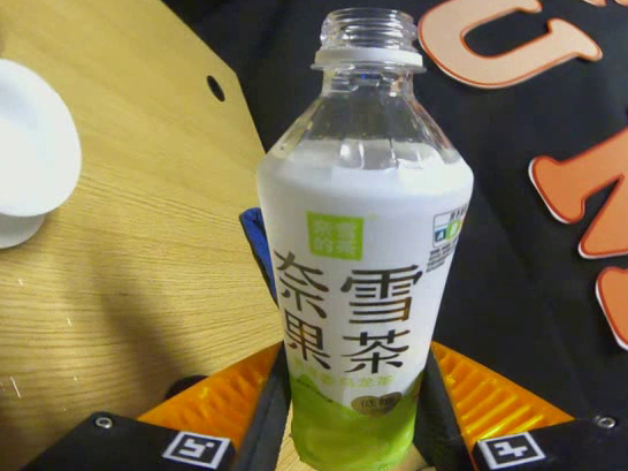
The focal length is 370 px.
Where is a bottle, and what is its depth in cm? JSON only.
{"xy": [362, 171], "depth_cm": 8.0}
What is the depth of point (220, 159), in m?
0.518
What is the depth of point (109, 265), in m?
0.232
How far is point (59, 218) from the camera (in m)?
0.205
